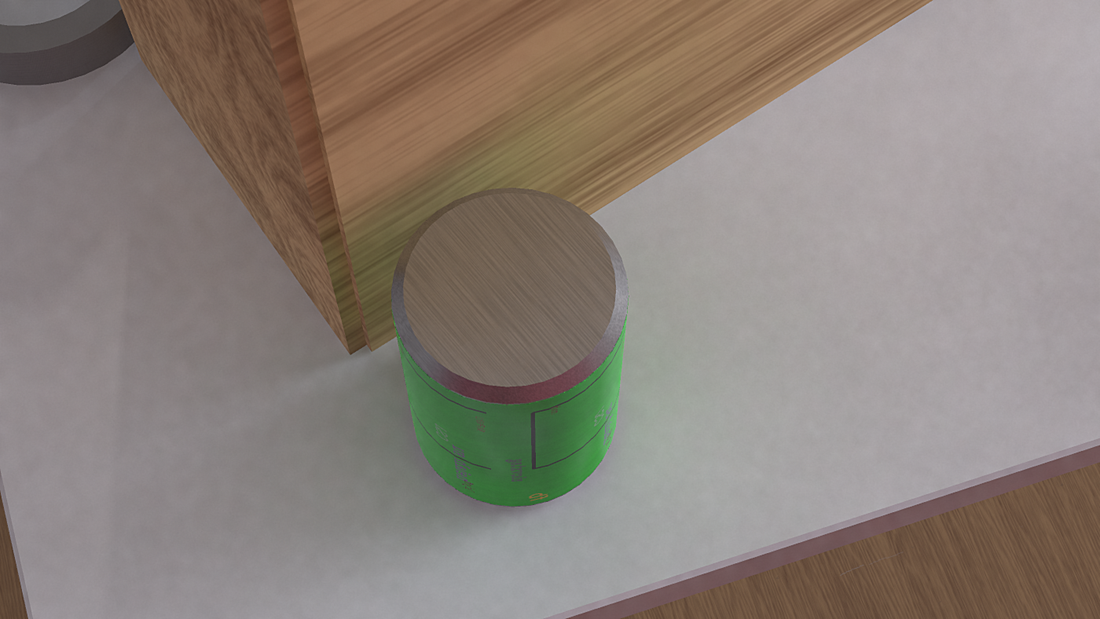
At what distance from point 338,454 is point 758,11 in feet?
0.715

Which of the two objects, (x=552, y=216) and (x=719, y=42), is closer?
(x=552, y=216)

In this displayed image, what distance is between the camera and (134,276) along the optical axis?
689 millimetres

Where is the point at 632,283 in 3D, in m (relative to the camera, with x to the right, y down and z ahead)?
(0.031, -0.010, 0.688)

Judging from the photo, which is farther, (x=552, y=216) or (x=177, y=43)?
(x=177, y=43)

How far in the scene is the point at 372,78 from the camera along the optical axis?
1.704 ft

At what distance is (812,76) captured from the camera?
72.5cm

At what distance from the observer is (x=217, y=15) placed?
0.526m

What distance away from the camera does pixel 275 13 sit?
0.471 m

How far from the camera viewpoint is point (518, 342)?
55.9 cm

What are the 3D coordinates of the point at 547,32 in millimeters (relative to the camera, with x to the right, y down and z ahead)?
(-1, -85, 561)

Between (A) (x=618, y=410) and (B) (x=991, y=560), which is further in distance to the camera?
(B) (x=991, y=560)

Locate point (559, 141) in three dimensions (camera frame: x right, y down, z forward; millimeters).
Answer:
(3, -58, 630)

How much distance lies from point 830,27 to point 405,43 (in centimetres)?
23.6

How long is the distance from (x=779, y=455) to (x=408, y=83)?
0.213 meters

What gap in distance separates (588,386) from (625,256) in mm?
134

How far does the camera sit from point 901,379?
2.207 ft

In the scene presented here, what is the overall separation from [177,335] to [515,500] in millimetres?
144

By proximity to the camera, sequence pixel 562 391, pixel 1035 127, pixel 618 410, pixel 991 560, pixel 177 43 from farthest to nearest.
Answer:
pixel 991 560
pixel 1035 127
pixel 618 410
pixel 177 43
pixel 562 391

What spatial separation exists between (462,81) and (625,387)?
0.163 metres

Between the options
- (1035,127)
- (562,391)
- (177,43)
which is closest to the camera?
(562,391)

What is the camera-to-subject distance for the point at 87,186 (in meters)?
0.704

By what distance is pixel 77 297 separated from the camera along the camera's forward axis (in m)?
0.686
